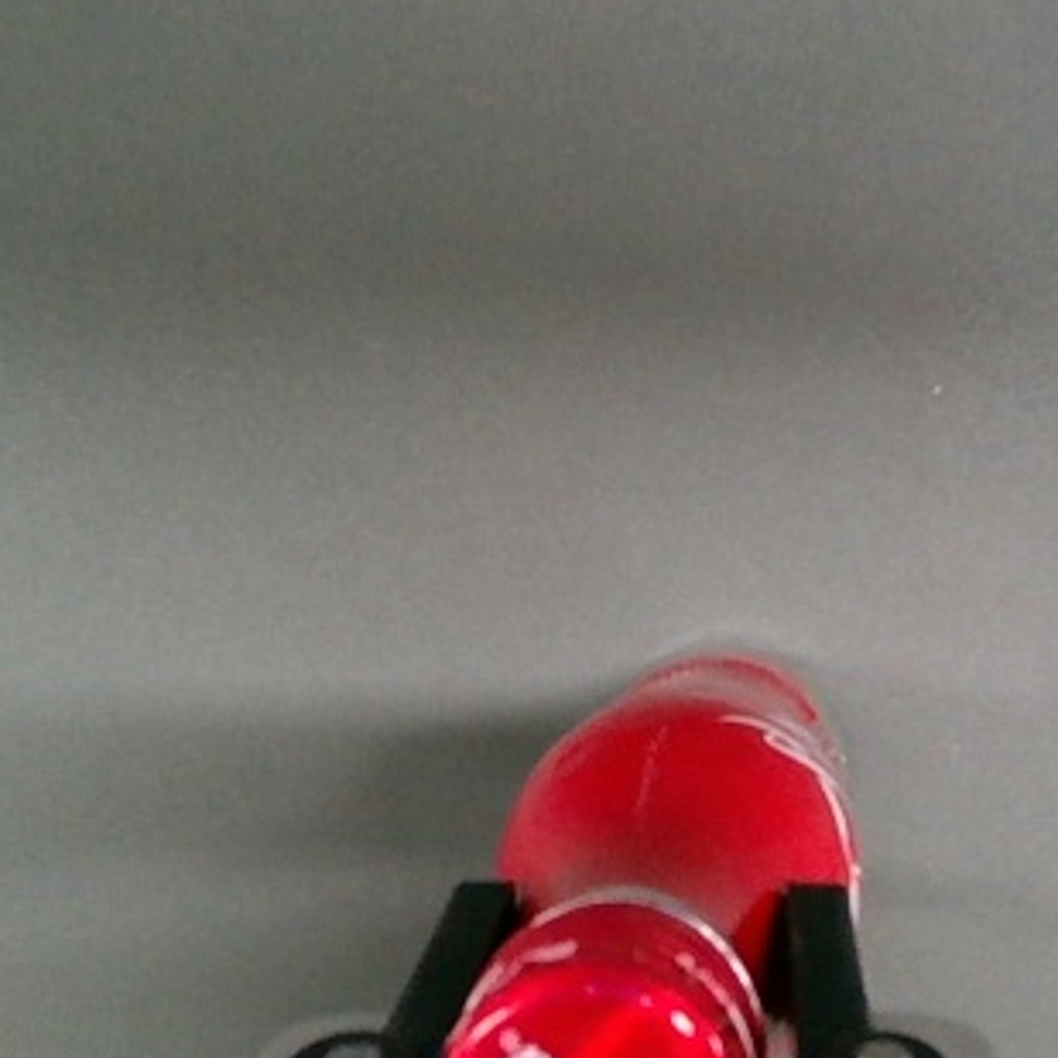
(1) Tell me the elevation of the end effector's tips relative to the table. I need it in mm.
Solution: 140 millimetres
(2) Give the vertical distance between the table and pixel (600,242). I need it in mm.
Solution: 0 millimetres
